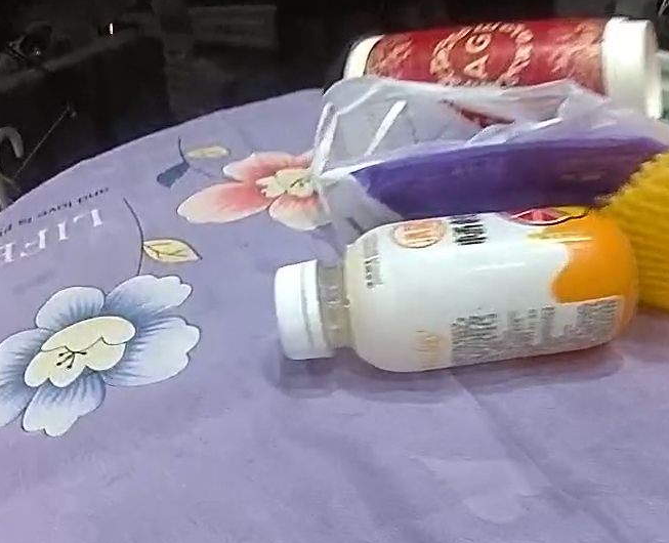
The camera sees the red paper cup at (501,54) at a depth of 300 mm.
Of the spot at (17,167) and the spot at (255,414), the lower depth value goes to the spot at (255,414).
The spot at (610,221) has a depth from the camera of 234 mm.
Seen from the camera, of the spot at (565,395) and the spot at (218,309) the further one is the spot at (218,309).
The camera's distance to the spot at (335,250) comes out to 363 mm.
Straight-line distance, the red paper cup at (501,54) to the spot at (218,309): 193 mm.
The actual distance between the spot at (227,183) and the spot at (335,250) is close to 157 mm.
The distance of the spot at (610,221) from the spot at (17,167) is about 854 mm.
